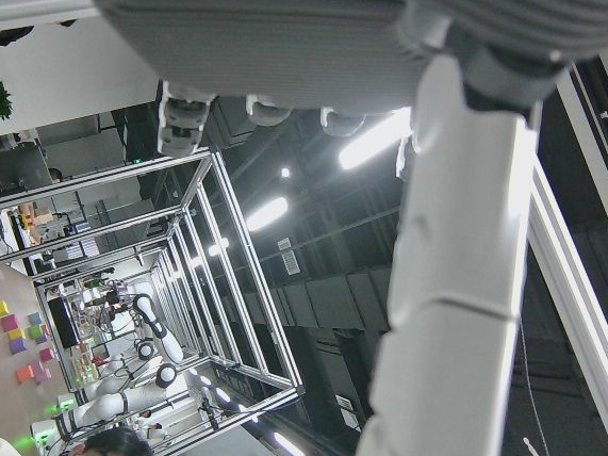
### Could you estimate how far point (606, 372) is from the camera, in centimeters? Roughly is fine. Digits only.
52

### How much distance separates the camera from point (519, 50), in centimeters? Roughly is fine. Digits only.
8

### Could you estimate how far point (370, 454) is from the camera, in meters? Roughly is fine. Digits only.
0.14

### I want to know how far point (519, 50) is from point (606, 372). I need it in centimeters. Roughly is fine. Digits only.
56

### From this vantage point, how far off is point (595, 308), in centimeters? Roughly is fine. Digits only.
54

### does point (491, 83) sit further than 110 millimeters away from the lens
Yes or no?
no

